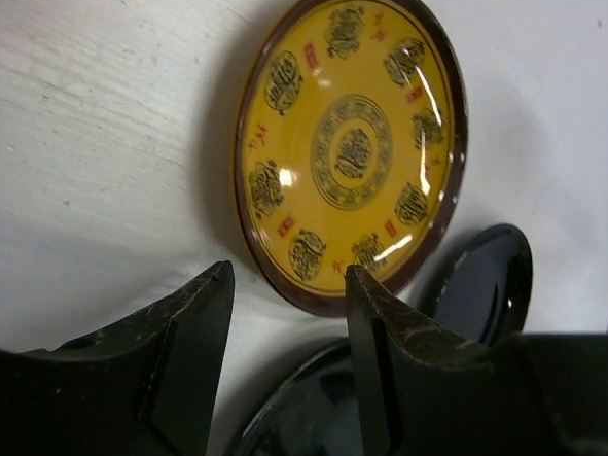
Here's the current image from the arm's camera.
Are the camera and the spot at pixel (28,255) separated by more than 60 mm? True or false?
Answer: true
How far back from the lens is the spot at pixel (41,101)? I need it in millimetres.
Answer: I'd say 117 mm.
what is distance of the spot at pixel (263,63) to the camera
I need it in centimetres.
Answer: 14.5 cm or so.
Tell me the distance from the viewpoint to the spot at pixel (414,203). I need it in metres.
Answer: It's 0.232 m away.
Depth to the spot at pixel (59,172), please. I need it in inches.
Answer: The camera is 4.9 in from the spot at pixel (59,172).
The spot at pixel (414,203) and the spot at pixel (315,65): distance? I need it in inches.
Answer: Around 4.0 in, point to point.
